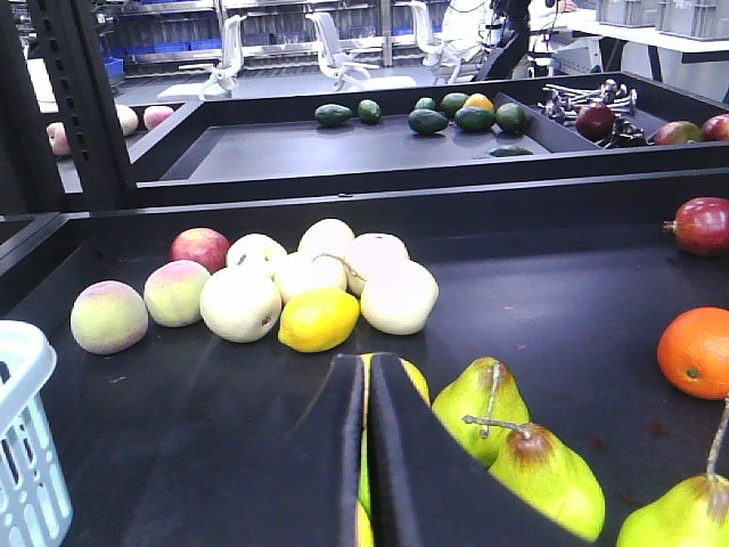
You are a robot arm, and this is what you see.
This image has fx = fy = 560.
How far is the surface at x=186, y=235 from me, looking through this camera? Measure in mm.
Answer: 737
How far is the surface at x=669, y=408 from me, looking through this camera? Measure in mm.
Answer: 495
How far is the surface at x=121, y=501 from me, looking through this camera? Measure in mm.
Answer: 442
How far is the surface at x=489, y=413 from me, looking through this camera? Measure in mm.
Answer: 407
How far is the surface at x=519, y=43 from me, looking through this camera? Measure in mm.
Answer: 2449
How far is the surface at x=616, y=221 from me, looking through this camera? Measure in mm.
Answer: 841
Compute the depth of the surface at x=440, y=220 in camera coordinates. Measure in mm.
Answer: 834
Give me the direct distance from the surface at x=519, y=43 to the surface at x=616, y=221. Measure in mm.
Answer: 1856
